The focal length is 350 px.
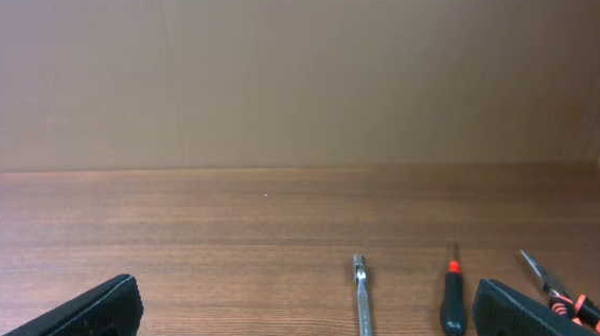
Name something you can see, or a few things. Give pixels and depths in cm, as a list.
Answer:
- wrench [363, 302]: 33.1 cm

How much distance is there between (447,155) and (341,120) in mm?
210

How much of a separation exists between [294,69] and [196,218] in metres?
0.284

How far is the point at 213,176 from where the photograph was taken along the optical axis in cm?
61.0

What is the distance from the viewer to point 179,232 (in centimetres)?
45.7

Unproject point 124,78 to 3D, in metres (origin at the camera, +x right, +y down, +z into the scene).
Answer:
(-0.294, -0.151, 0.580)

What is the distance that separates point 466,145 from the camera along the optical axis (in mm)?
623

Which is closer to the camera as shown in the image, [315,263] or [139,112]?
[315,263]

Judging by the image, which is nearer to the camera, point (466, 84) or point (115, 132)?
point (466, 84)

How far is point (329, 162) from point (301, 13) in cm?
26.0

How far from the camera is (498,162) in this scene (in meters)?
0.637

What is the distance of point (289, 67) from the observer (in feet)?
1.866

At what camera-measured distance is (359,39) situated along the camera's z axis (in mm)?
549

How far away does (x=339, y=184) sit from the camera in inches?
22.52

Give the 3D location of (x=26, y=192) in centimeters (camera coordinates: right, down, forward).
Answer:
(-45.3, 4.1, 57.2)

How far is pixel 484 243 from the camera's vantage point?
1.375ft

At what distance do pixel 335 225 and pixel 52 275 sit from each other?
336 millimetres

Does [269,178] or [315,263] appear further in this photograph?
[269,178]
